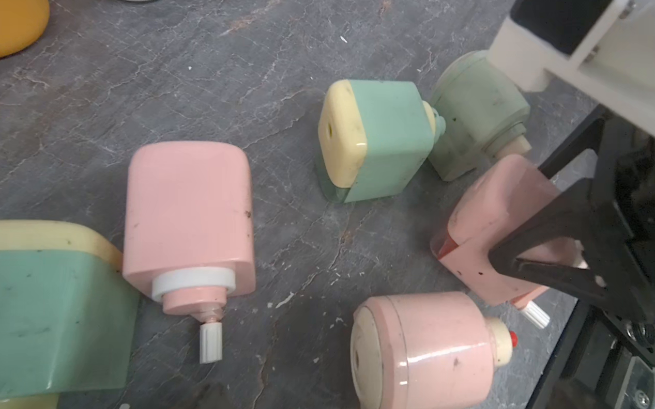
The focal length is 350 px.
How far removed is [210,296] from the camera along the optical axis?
17.1 cm

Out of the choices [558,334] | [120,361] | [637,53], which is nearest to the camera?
[637,53]

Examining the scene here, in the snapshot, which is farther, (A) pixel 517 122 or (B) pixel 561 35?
(A) pixel 517 122

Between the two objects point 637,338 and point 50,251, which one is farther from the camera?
point 637,338

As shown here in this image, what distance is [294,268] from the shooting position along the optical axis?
9.92 inches

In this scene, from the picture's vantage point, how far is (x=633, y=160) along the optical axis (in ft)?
0.43

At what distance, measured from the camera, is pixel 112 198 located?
9.96 inches

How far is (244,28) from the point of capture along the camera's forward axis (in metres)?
0.33

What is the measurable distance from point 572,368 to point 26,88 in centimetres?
44.4

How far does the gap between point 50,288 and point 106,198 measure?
0.11 metres

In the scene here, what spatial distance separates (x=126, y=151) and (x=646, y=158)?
0.31m

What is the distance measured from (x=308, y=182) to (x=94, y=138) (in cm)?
14.5

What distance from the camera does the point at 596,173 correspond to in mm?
137

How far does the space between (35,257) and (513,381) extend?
28.5cm

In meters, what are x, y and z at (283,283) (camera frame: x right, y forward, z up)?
(-0.028, 0.246, -0.051)

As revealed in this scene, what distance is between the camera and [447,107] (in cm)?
25.6

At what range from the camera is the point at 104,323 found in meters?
0.18

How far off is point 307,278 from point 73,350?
0.13 m

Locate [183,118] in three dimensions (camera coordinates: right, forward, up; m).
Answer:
(-0.105, 0.284, 0.062)

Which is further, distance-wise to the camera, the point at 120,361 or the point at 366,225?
the point at 366,225

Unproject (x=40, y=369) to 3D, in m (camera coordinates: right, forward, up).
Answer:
(-0.101, 0.145, -0.055)

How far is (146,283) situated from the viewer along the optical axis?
17.5 centimetres

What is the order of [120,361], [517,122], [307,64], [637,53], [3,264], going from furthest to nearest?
[307,64] → [517,122] → [120,361] → [3,264] → [637,53]
